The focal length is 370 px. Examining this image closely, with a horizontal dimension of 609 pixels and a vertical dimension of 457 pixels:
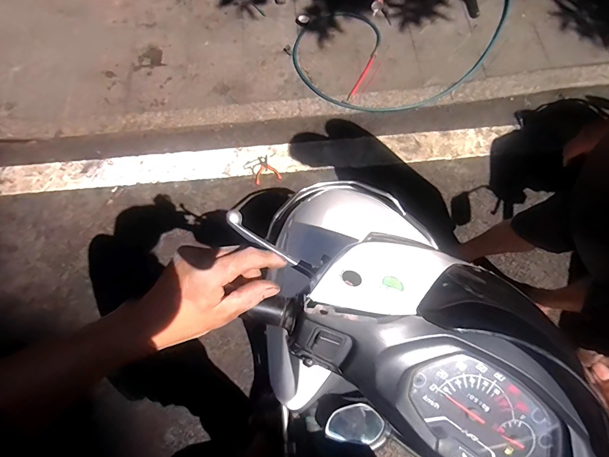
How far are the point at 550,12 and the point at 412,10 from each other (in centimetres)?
65.4

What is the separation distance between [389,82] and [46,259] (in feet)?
5.533

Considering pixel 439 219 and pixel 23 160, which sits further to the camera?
pixel 23 160

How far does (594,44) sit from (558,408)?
205.2cm

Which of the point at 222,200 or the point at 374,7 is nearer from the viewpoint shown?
the point at 222,200

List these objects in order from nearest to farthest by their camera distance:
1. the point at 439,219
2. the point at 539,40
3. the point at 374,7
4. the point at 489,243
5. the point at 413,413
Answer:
the point at 413,413 → the point at 489,243 → the point at 439,219 → the point at 539,40 → the point at 374,7

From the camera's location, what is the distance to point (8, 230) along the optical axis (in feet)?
4.957

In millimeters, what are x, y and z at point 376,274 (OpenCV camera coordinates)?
(71, 46, 371)

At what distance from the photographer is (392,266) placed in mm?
387

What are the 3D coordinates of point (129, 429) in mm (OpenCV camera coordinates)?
(-590, 676, 1260)

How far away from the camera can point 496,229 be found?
1196mm

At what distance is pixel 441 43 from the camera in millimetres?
1862

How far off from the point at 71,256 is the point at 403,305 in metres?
1.534

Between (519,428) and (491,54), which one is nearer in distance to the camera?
(519,428)

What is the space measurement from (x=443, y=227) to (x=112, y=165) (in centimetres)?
144.1

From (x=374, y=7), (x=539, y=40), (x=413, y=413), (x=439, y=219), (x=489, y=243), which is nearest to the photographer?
(x=413, y=413)

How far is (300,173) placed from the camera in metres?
1.637

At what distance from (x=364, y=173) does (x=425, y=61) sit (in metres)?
0.677

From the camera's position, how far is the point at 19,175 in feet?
5.334

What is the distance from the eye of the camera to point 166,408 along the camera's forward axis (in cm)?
128.7

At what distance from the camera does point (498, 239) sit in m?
1.193

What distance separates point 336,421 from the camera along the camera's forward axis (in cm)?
90.2

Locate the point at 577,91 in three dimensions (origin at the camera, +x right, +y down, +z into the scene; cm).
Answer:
(122.7, -61.6, 168.0)
